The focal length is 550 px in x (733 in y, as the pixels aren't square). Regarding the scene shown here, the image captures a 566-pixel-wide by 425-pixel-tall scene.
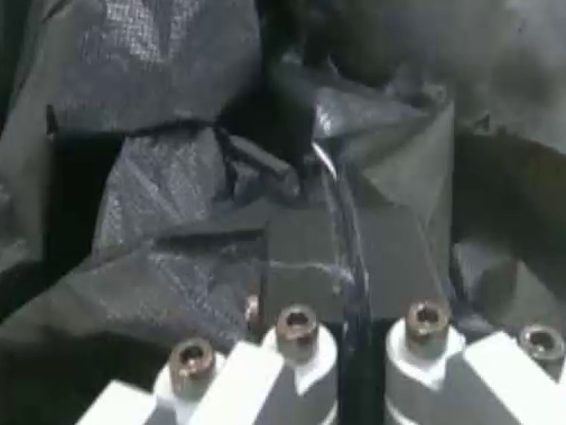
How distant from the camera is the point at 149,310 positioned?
3.82 inches

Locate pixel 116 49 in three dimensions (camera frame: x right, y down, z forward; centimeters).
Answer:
(-3.4, -2.5, 11.1)

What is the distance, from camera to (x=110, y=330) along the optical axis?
0.10 m

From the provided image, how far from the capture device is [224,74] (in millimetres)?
114

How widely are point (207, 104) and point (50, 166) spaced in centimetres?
3.5

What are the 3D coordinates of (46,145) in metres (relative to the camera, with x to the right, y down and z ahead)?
(-0.050, -0.011, 0.116)

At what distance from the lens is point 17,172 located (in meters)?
0.12

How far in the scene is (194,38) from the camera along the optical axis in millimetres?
111

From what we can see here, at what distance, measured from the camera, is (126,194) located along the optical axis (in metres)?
0.11

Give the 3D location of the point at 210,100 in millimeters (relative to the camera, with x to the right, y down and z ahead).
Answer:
(-15, -18, 113)

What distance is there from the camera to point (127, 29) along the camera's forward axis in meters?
0.11

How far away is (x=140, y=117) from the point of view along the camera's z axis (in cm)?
11.1

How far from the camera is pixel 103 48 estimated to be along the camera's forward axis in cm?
11.2
